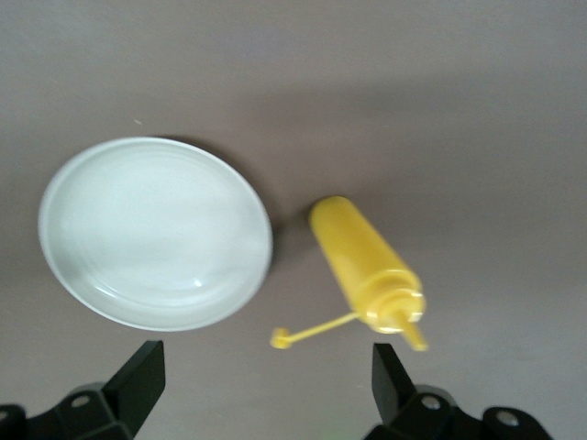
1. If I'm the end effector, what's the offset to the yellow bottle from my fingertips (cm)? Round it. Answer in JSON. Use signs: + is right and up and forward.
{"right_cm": 7, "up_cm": 1, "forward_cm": 7}
